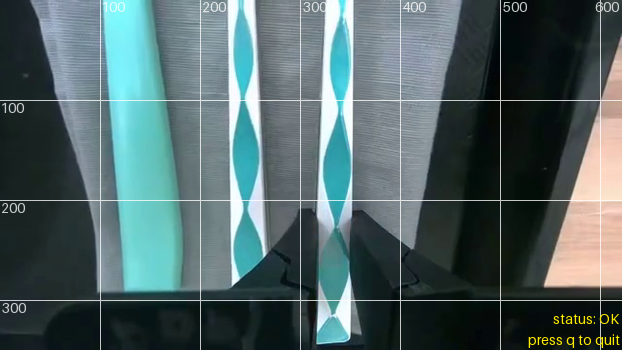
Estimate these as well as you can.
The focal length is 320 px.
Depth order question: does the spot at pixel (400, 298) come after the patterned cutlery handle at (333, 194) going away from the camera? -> No
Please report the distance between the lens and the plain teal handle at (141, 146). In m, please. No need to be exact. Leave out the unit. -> 0.10
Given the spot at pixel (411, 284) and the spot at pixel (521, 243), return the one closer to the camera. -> spot at pixel (411, 284)
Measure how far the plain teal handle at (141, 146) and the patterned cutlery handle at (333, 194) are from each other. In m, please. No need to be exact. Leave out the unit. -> 0.06
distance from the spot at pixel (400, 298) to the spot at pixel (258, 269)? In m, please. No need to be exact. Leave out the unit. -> 0.03
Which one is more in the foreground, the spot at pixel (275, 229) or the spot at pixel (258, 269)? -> spot at pixel (258, 269)
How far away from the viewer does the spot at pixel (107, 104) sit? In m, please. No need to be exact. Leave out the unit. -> 0.10
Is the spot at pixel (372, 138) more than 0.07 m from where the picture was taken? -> Yes
